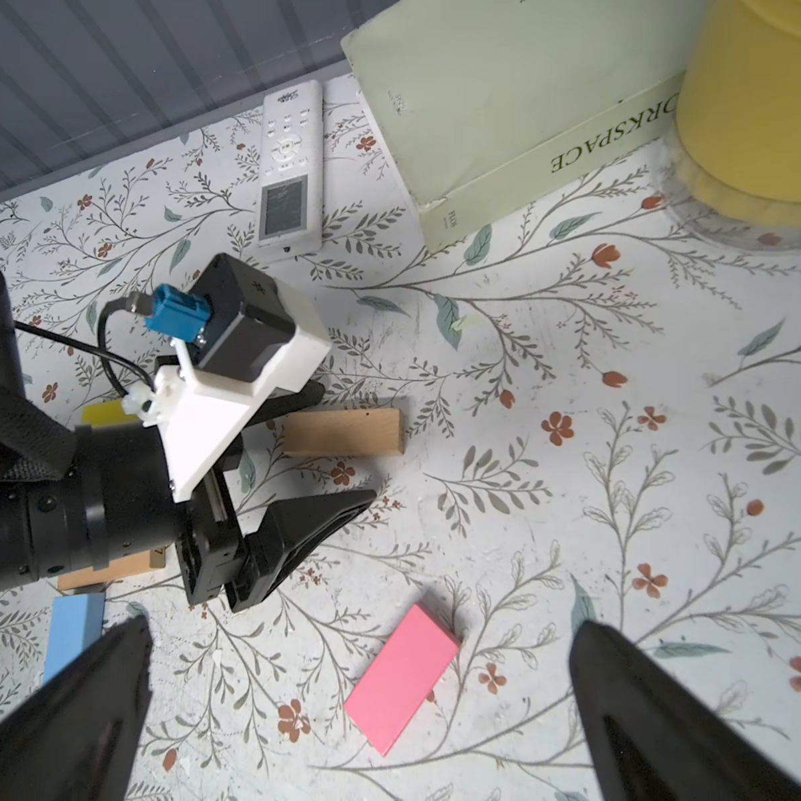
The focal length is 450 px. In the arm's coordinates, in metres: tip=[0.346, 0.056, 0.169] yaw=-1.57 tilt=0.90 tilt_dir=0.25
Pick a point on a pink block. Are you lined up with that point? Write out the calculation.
Pink block: pixel (402, 677)
Spot straight below the gripper: (458, 617)
Offset right in the image: about -0.027 m
Offset up in the image: about -0.025 m
Image right, in the arm's axes = (cos(yaw), sin(yaw)) = (cos(-1.57), sin(-1.57)) = (0.001, -1.000)
Image up, in the arm's axes = (-sin(yaw), cos(yaw)) = (1.000, 0.001)
Move = offset right * image right + offset up * image up = -0.027 * (0.001, -1.000) + (-0.025) * (1.000, 0.001) = (-0.025, 0.027) m
Target = tip + move = (0.346, 0.056) + (-0.025, 0.027) = (0.321, 0.083) m
Length of the move = sqrt((-0.025)^2 + 0.027^2) = 0.037 m
Lined up (within 0.02 m)? 0.037 >= 0.02, so no
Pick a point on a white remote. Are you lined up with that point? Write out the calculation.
White remote: pixel (289, 173)
Spot straight below the gripper: (458, 617)
Offset right in the image: about -0.109 m
Offset up in the image: about 0.294 m
Image right, in the arm's axes = (cos(yaw), sin(yaw)) = (cos(-1.57), sin(-1.57)) = (0.001, -1.000)
Image up, in the arm's axes = (-sin(yaw), cos(yaw)) = (1.000, 0.001)
Move = offset right * image right + offset up * image up = -0.109 * (0.001, -1.000) + 0.294 * (1.000, 0.001) = (0.294, 0.109) m
Target = tip + move = (0.346, 0.056) + (0.294, 0.109) = (0.640, 0.165) m
Length of the move = sqrt(0.294^2 + 0.109^2) = 0.314 m
Lined up (within 0.02 m)? 0.314 >= 0.02, so no
